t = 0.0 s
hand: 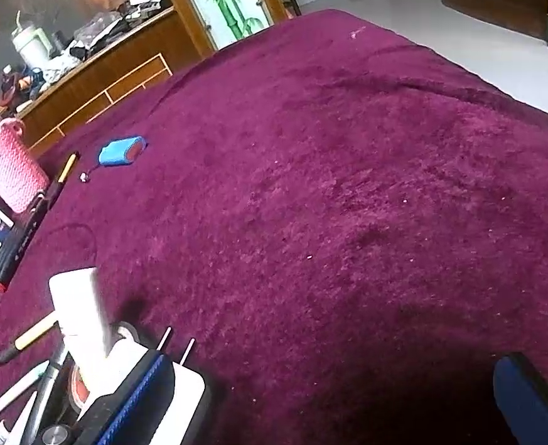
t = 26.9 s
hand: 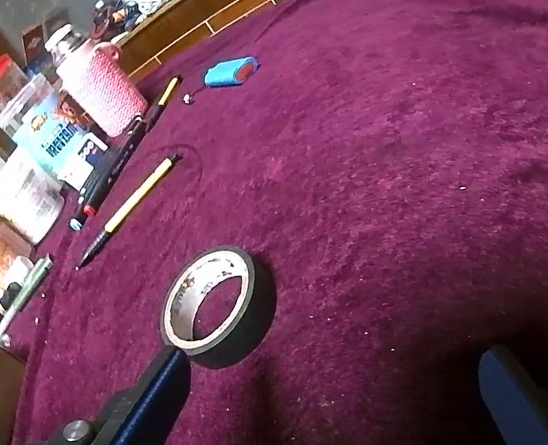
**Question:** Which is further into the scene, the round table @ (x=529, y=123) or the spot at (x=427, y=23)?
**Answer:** spot at (x=427, y=23)

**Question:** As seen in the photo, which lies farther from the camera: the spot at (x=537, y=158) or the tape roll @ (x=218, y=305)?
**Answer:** tape roll @ (x=218, y=305)

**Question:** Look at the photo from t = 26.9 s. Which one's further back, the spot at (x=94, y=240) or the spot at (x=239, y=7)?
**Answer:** spot at (x=239, y=7)

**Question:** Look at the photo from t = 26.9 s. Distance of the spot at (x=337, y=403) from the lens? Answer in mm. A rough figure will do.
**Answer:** 126

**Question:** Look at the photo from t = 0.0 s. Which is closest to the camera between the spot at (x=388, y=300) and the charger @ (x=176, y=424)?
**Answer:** charger @ (x=176, y=424)

